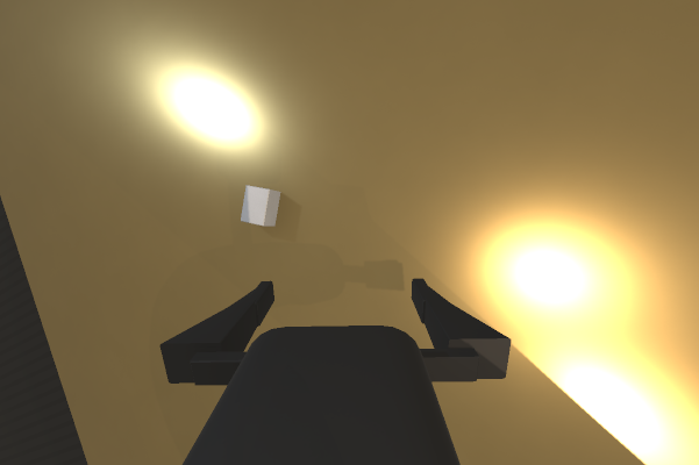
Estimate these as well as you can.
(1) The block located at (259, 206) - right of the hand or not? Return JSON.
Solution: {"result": false}
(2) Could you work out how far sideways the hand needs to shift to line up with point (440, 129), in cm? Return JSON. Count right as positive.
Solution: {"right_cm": 7.6}
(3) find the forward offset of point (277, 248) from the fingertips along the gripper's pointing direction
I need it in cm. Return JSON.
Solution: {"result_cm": 6.8}
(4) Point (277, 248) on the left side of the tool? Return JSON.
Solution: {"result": true}
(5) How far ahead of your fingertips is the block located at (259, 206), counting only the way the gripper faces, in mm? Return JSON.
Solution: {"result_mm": 60}
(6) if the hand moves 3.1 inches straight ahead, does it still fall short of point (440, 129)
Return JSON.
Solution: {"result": false}
